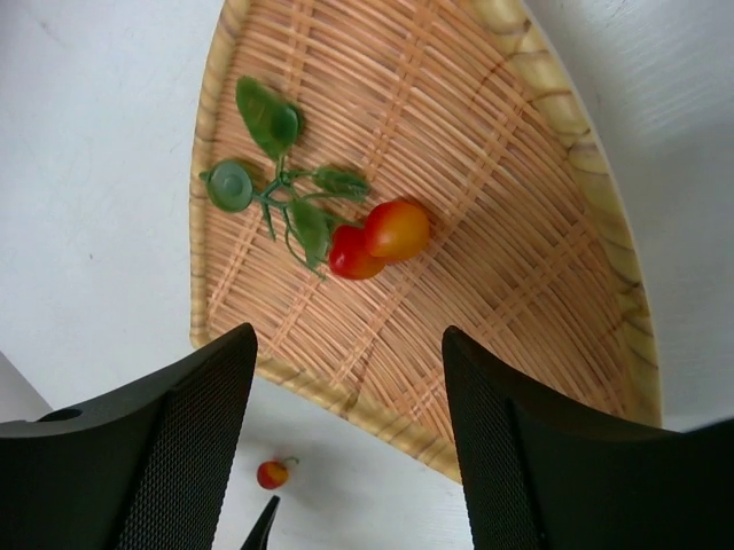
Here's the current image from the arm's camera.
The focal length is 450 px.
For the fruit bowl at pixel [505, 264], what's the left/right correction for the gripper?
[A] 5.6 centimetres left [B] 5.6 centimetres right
[B] 5.6 centimetres right
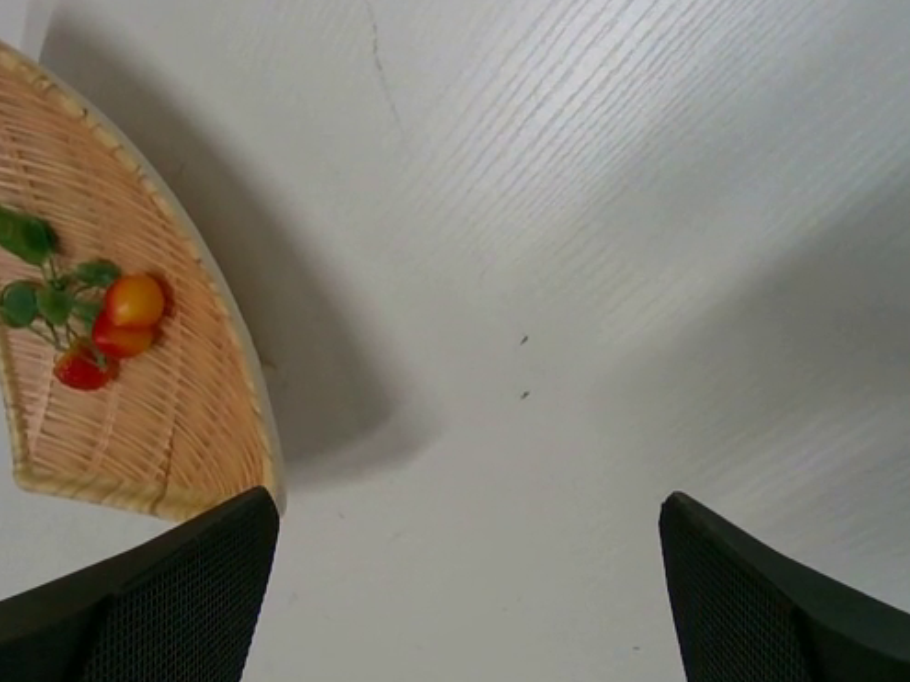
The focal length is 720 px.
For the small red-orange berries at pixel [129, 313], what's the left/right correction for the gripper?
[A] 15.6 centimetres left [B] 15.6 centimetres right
[A] 15.6 centimetres left
